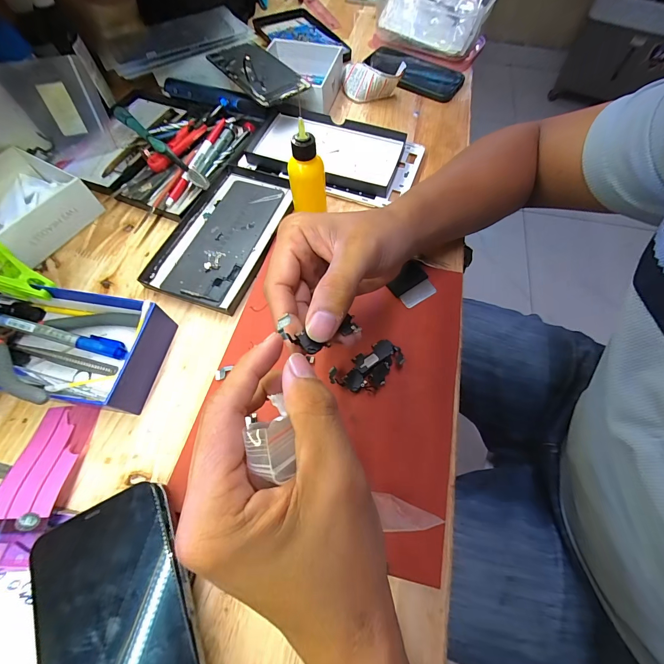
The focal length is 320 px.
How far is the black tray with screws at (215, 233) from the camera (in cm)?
34.1
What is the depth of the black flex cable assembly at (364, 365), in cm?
26.6
